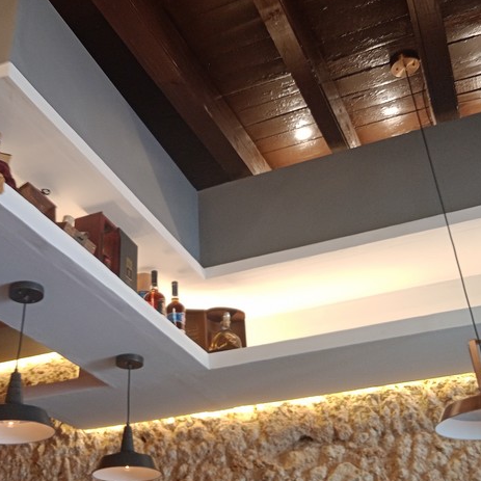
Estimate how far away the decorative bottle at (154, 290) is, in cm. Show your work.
Opposite edges: (151, 270), (163, 314)
Physical size ≈ 18.4 cm
Size in pixels = √((163 - 151)² + (314 - 270)²) = 46 px
Focal length ≈ 670 px
Distance from the camera = focal length · physical size / size in pixels = 670 · 18.4 / 46 = 268.0 cm
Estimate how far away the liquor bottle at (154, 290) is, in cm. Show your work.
Opposite edges: (151, 270), (163, 314)
Physical size ≈ 18.3 cm
Size in pixels = √((163 - 151)² + (314 - 270)²) = 46 px
Distance from the camera = focal length · physical size / size in pixels = 670 · 18.3 / 46 = 266.5 cm
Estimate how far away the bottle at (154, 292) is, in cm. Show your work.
Opposite edges: (151, 270), (164, 314)
Physical size ≈ 18.4 cm
Size in pixels = √((164 - 151)² + (314 - 270)²) = 46 px
Distance from the camera = focal length · physical size / size in pixels = 670 · 18.4 / 46 = 268.0 cm
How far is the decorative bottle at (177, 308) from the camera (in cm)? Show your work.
Opposite edges: (176, 280), (176, 326)
Physical size ≈ 19.5 cm
Size in pixels = 326 - 280 = 46 px
Distance from the camera = focal length · physical size / size in pixels = 670 · 19.5 / 46 = 284.0 cm
